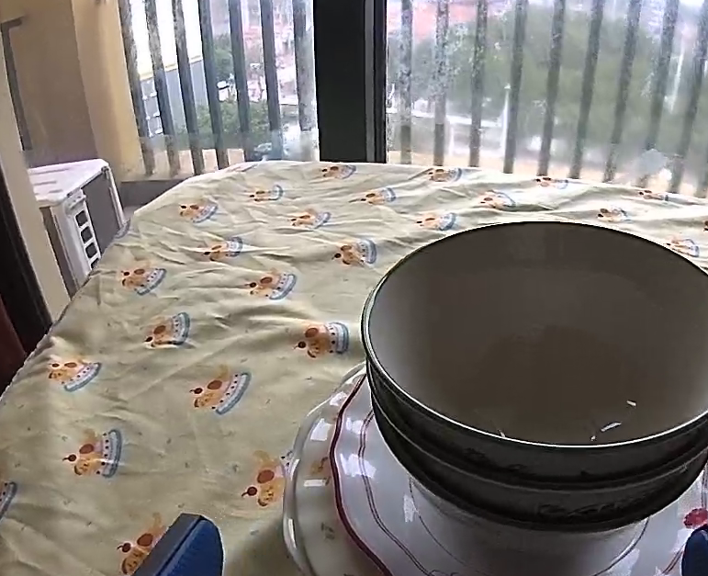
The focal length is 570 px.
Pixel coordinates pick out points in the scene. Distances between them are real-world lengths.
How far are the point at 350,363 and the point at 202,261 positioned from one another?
194 mm

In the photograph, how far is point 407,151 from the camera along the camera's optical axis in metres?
0.837

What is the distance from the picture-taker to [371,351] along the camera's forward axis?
16.9 centimetres

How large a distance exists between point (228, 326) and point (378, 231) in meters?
0.171

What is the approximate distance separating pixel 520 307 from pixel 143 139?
2.706 meters

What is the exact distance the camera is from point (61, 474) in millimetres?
285

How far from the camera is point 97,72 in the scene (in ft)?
7.386

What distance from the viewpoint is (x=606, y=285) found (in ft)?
0.686

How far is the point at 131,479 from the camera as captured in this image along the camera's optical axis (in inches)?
11.34

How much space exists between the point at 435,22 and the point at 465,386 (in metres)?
0.658

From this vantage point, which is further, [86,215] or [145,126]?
[145,126]

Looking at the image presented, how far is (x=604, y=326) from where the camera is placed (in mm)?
205

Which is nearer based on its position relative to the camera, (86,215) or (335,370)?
(335,370)

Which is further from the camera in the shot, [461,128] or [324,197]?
[461,128]

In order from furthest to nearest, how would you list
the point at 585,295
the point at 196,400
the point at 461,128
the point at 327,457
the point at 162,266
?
the point at 461,128 > the point at 162,266 > the point at 196,400 > the point at 327,457 > the point at 585,295

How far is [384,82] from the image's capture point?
2.549 feet

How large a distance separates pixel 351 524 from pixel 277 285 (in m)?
0.260

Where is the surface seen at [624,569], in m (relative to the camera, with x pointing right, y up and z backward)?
(0.104, -0.110, -0.183)

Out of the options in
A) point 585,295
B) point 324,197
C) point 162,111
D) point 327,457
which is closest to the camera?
point 585,295

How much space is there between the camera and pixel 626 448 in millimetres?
122

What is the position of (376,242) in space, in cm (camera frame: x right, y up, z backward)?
(1.8, 3.8, -47.9)

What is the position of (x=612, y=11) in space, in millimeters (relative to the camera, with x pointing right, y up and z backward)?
(328, 389, -645)

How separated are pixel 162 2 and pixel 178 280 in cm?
223.6
